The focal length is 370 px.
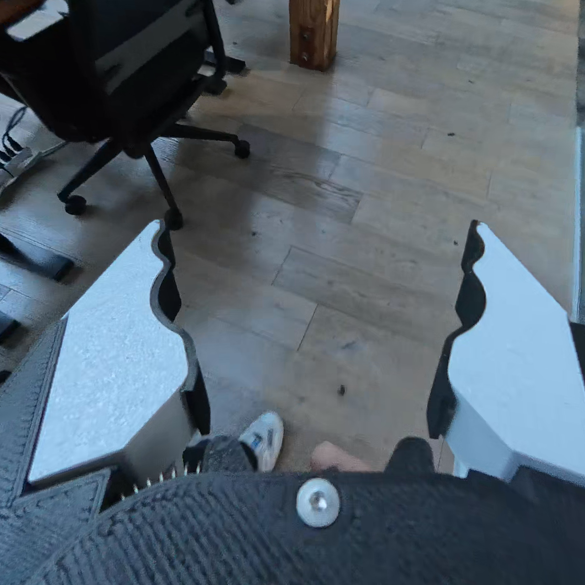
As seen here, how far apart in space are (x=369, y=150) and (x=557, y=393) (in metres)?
1.563

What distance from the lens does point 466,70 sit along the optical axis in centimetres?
171.1

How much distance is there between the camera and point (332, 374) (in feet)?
3.579

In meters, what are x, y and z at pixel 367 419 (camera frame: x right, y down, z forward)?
(0.209, 0.334, 1.038)

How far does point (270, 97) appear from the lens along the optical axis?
63.72 inches

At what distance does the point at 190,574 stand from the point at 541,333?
3.02 inches

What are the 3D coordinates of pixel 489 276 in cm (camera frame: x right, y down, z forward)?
(5.2, -0.5, 9.4)

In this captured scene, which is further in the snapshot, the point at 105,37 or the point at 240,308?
the point at 240,308

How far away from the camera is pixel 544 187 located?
1.371 meters

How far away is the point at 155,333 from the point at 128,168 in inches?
61.82

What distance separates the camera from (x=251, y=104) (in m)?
1.600

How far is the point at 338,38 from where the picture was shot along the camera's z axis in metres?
1.841

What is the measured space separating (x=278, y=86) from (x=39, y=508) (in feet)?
6.234

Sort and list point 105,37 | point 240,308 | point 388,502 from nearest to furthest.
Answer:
point 388,502, point 105,37, point 240,308

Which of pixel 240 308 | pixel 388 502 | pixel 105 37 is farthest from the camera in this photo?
pixel 240 308

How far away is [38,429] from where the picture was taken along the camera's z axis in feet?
0.225

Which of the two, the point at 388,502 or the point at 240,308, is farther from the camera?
the point at 240,308

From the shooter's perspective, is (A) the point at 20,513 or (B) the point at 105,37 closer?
(A) the point at 20,513

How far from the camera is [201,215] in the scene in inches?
52.64

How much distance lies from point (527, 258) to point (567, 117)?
35.39 inches

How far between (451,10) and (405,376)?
2240 millimetres

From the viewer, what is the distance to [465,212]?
1329 millimetres

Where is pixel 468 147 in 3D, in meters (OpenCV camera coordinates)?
(0.764, -0.635, 1.473)
